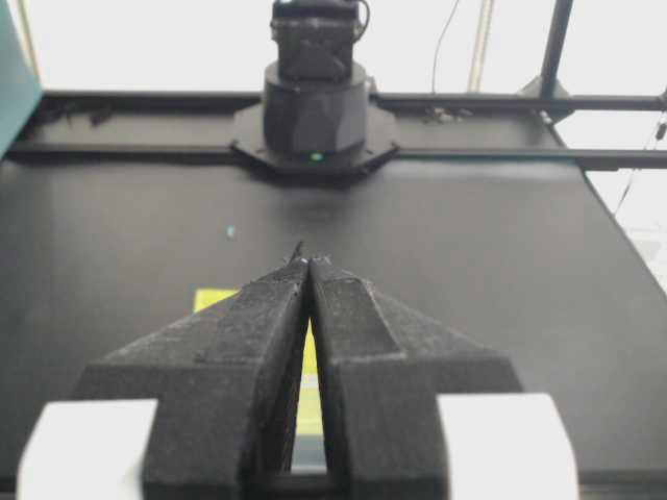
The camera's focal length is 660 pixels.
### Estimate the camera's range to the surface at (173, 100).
790 millimeters

